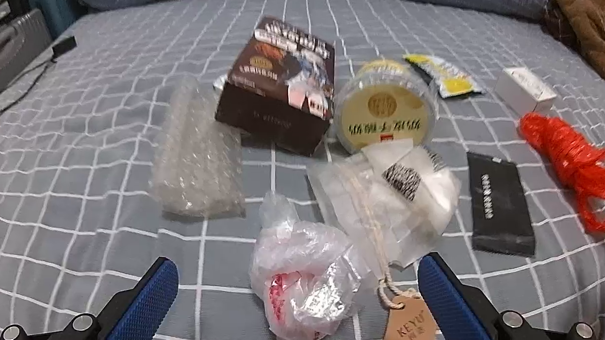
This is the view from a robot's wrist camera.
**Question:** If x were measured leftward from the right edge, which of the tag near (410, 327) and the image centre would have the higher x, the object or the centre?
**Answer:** The centre.

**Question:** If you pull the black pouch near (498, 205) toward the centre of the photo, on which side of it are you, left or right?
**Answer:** Left.

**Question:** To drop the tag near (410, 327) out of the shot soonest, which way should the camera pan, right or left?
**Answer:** Left.

